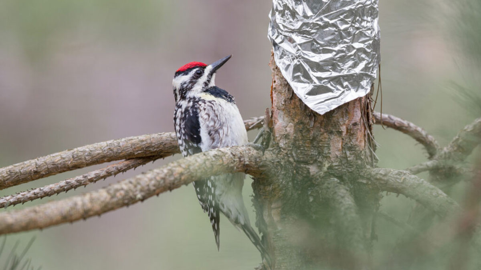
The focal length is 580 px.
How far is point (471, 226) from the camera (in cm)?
27.9
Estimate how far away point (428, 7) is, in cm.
32.1
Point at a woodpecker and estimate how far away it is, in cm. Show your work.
Position in the image: (208, 133)
Endpoints: (192, 62), (267, 260)
Span in the image = √((267 − 192)² + (260 − 62)²) = 212 px
Real span ≈ 19.5 cm
Distance = focal length × real span ÷ span in the image = 580 × 19.5 ÷ 212 = 53.3 cm
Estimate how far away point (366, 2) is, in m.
0.379
